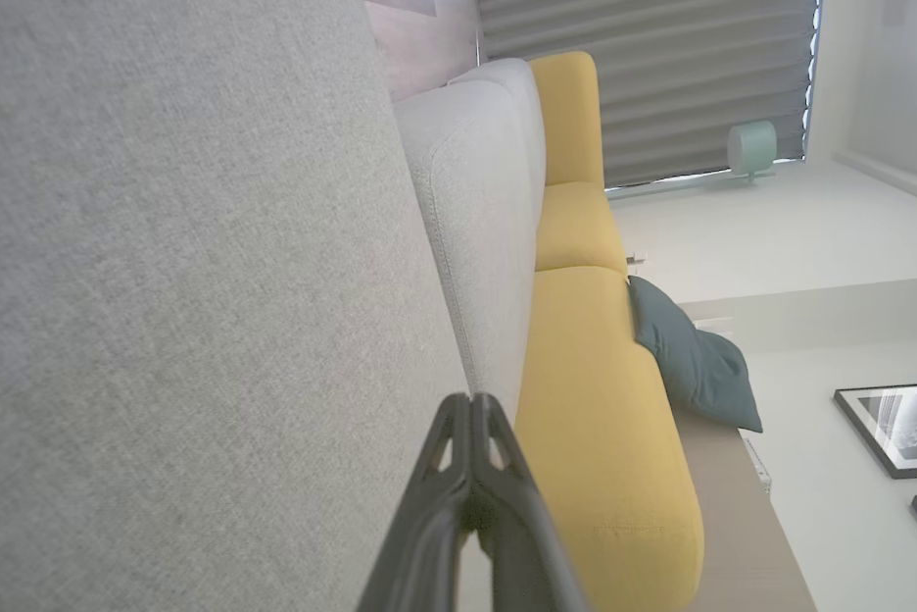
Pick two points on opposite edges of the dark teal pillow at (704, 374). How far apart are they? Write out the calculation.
Actual size ≈ 46.3 cm
Opposite edges: (655, 285), (733, 427)
Apparent size = sqrt((733 - 655)^2 + (427 - 285)^2) = 162 px
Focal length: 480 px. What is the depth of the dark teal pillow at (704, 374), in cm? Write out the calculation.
Depth = focal length * actual size / apparent size = 480 * 46.3 / 162 = 137.2 cm
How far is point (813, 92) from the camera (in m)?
3.00
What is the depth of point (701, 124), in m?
3.21
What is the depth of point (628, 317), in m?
1.36
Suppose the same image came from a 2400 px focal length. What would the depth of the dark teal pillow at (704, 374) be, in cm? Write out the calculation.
Depth = focal length * actual size / apparent size = 2400 * 46.3 / 162 = 685.9 cm
